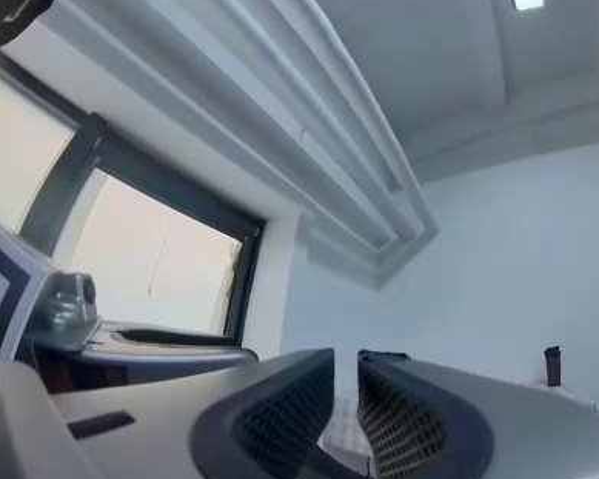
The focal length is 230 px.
the spot at x=159, y=227 depth (from camera) = 1.01 m.
depth reading for the spot at x=425, y=271 = 1.59 m.
nearer to lens (the spot at x=370, y=333 / the spot at x=142, y=313) = The spot at x=142, y=313.
